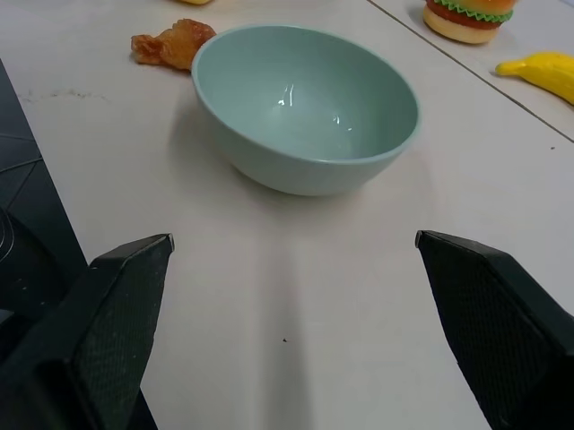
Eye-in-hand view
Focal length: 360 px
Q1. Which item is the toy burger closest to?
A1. The toy burger is closest to the yellow banana.

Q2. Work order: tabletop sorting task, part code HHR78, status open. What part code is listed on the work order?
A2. The part code listed is HHR78.

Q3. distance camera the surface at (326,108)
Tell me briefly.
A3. About 10.3 inches.

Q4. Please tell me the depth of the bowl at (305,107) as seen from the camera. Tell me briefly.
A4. 10.3 inches.

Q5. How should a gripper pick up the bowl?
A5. Open the jaws, put one on each side of the rim wall, and close gently so the bowl doesn't tip or slip.

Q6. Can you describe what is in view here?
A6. A pale green bowl sits on a light-coloured tabletop, with a piece of fried chicken, a toy burger and a yellow banana around it. Two dark gripper fingers reach in from the lower left and lower right. A dark area shows beyond the table's edge on the left.

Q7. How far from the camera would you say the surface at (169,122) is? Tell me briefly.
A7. Estimated at 9.9 inches.

